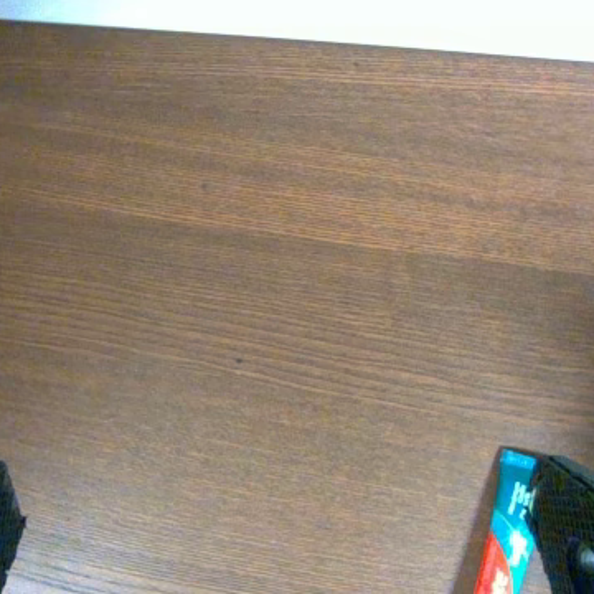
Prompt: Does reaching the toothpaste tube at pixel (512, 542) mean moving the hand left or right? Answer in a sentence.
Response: Measured against the claw, the toothpaste tube at pixel (512, 542) lies right.

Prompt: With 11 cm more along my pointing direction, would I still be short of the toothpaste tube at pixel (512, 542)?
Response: Yes

